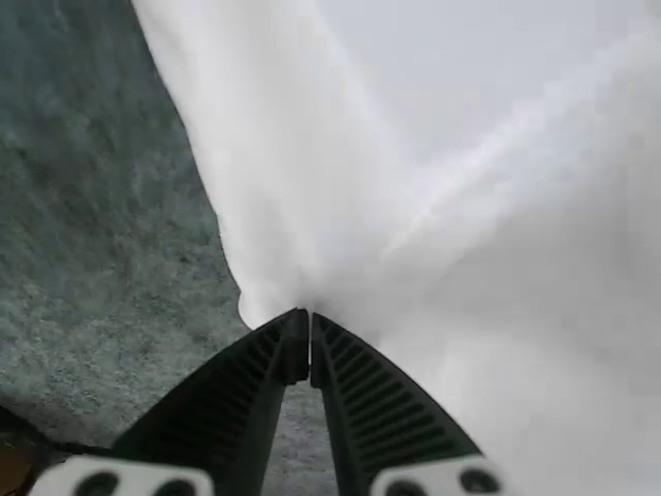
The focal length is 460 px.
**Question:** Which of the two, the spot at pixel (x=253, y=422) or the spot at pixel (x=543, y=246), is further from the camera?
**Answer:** The spot at pixel (x=543, y=246) is the more distant one.

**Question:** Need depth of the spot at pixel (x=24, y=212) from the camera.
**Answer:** About 13.9 centimetres.

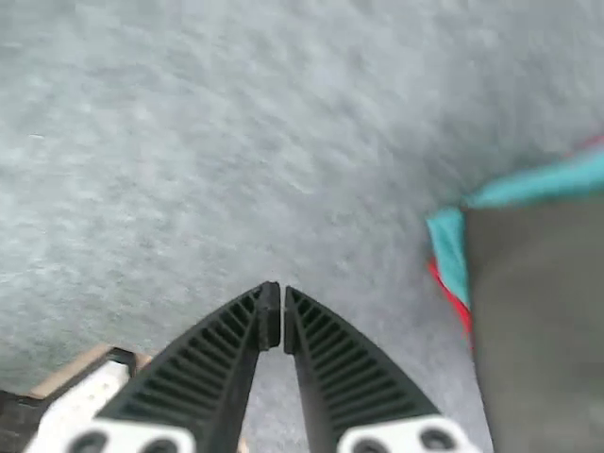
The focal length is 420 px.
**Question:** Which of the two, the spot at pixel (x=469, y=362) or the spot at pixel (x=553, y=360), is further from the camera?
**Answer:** The spot at pixel (x=469, y=362) is the more distant one.

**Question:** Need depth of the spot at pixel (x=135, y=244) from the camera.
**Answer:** About 23.7 centimetres.

